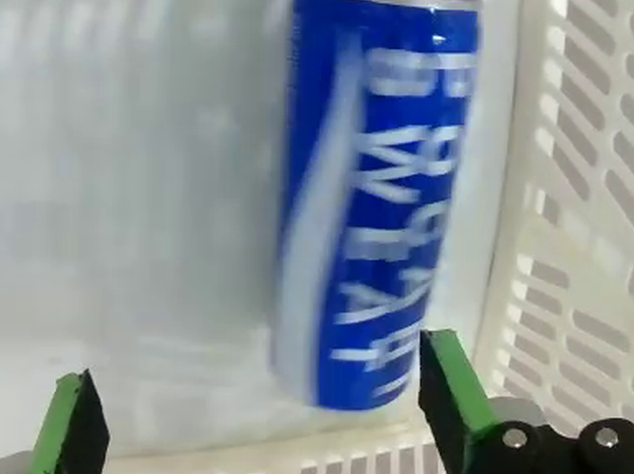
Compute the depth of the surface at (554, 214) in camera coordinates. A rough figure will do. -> approximately 201 mm
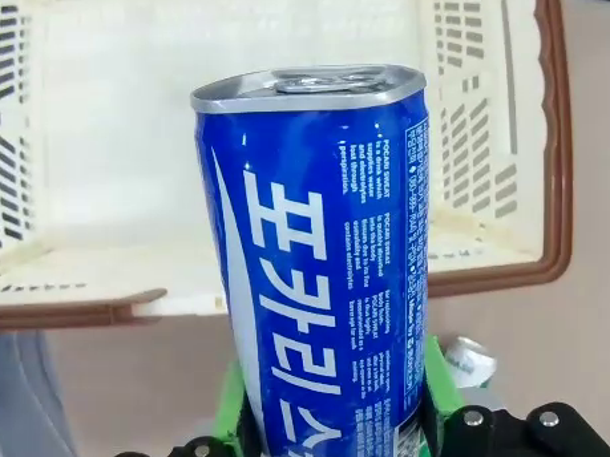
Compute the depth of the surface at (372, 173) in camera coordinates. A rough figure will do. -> approximately 85 mm
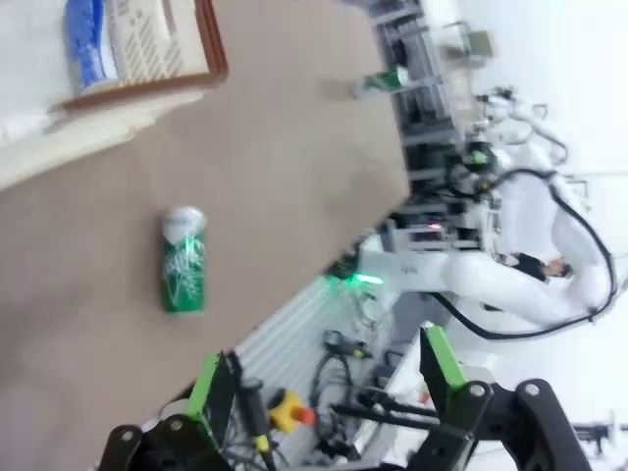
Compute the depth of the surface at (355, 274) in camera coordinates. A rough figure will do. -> approximately 1021 mm
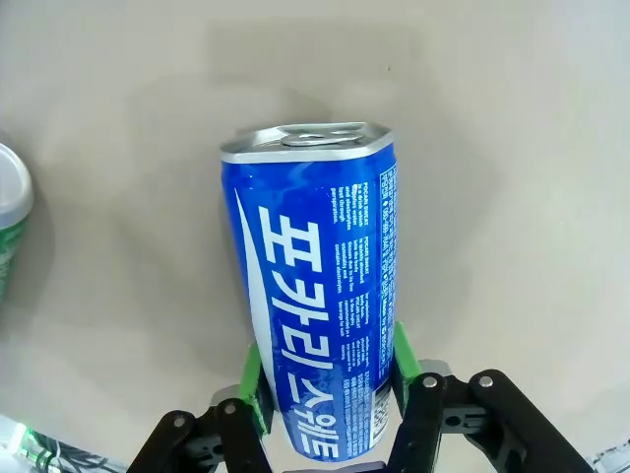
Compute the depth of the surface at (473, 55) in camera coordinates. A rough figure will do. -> approximately 119 mm
